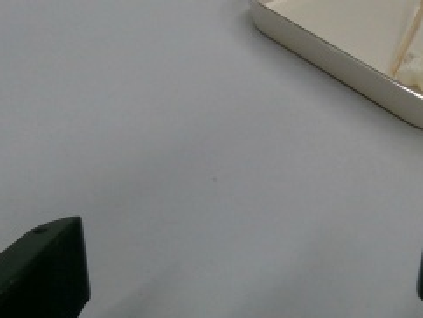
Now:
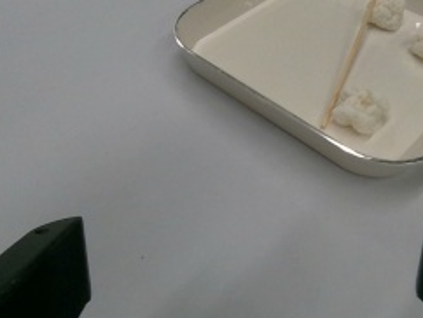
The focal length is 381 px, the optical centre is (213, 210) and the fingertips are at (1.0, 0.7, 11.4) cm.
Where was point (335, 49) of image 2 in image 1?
[396, 22]
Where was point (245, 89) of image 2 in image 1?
[317, 41]
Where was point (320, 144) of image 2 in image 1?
[390, 92]
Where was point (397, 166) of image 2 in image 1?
out of view
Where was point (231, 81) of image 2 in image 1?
[303, 33]
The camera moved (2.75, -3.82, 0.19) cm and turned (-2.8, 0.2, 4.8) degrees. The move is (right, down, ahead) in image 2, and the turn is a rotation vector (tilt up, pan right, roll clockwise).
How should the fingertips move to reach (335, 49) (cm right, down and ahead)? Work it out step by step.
Same point in image 1: (396, 22)
Lens distortion: small
Without the rotation = (396, 22) rotated by (2.8, -0.2, -4.8) degrees = (382, -17)
Parallax in y = -17 - 49 = -66 px
Pixels from centre = -17 - 210 = -227 px
Depth = (focal length · move down - pixels from centre · move ahead) / parallax = (381 · (-3.82) - (-227) · 0.19) / (-66) = (-1455.42 - (-43.13)) / (-66) = -1412.29 / (-66) = 21.4 cm
Right of the camera = (x - centre x) · depth / focal length = (335 - 213) · 21.4 / 381 = 6.9 cm
Down from the camera = (y - centre y) · depth / focal length = (49 - 210) · 21.4 / 381 = -9.0 cm
From the fingertips = (right, down, depth) - fingertips = (6.9, -9.0, 21.4) - (1.0, 0.7, 11.4) = (5.9, -9.7, 10.0) cm
If I closed now, would that point be between the fingertips? no
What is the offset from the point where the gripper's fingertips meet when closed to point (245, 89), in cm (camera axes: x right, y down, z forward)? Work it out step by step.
Same point in image 1: (317, 41)
Lens distortion: small
Without the rotation = (317, 41) rotated by (2.8, -0.2, -4.8) degrees = (302, 10)
Parallax in y = 10 - 89 = -79 px
Pixels from centre = 10 - 210 = -200 px
Depth = (focal length · move down - pixels from centre · move ahead) / parallax = (381 · (-3.82) - (-200) · 0.19) / (-79) = (-1455.42 - (-38)) / (-79) = -1417.42 / (-79) = 17.9 cm
Right of the camera = (x - centre x) · depth / focal length = (245 - 213) · 17.9 / 381 = 1.5 cm
Down from the camera = (y - centre y) · depth / focal length = (89 - 210) · 17.9 / 381 = -5.7 cm
From the fingertips = (right, down, depth) - fingertips = (1.5, -5.7, 17.9) - (1.0, 0.7, 11.4) = (0.5, -6.4, 6.5) cm
If I closed now, would that point be between the fingertips? no
